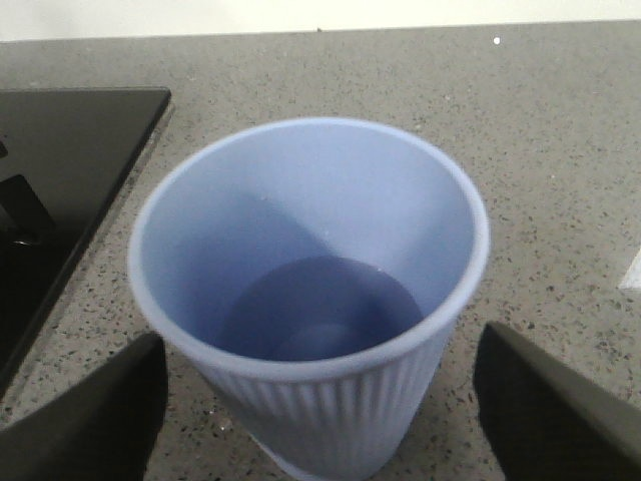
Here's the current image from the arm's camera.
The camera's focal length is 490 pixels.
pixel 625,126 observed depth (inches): 12.0
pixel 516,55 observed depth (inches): 14.7
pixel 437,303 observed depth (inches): 5.5
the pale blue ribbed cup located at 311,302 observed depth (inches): 7.1
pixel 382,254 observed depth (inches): 6.4
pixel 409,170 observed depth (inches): 5.4
